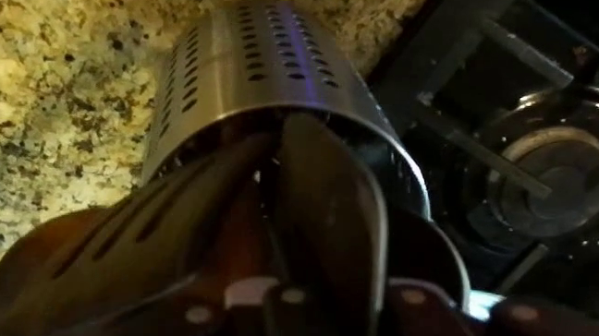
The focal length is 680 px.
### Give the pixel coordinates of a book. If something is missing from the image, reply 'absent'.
absent

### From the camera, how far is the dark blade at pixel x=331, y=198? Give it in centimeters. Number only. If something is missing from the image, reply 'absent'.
14.3

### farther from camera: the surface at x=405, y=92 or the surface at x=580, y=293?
surface at x=580, y=293

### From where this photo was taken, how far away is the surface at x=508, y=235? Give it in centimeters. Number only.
51.3

